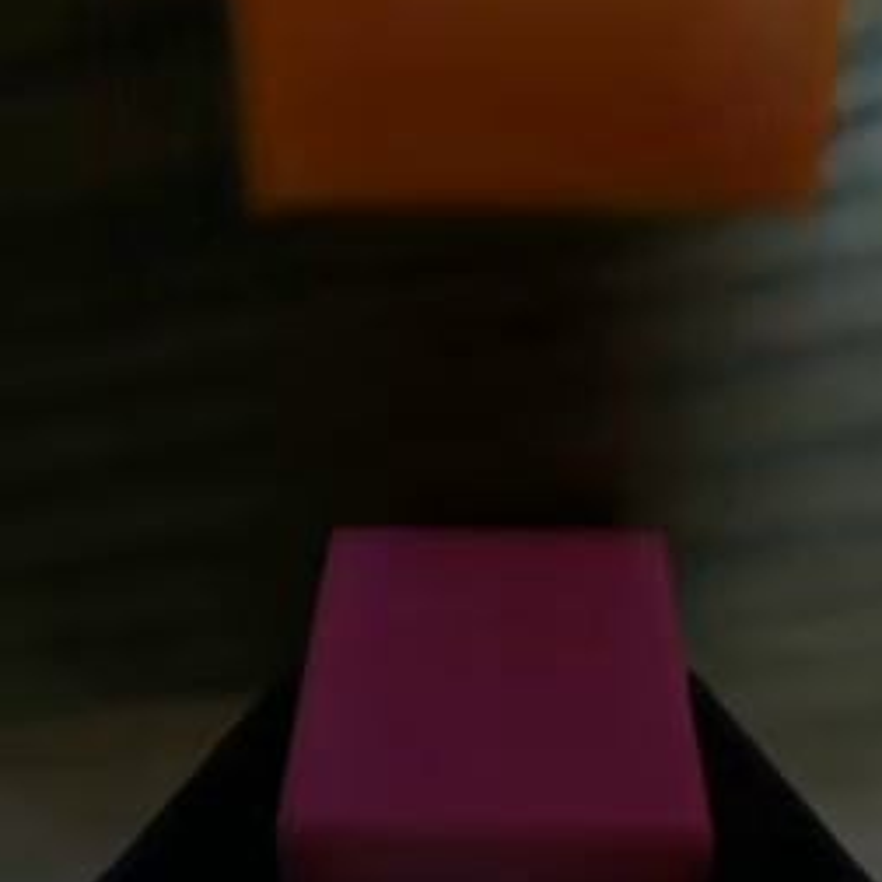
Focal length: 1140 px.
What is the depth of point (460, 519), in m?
0.09
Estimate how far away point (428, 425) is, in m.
0.09
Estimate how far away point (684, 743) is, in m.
0.07
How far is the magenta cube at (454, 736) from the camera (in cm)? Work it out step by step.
Physical size ≈ 2.7 cm
Opposite edges: (292, 736), (694, 736)
Apparent size = 694 − 292 = 402 px
Distance = focal length × physical size ÷ apparent size = 1140 × 2.7 ÷ 402 = 7.7 cm
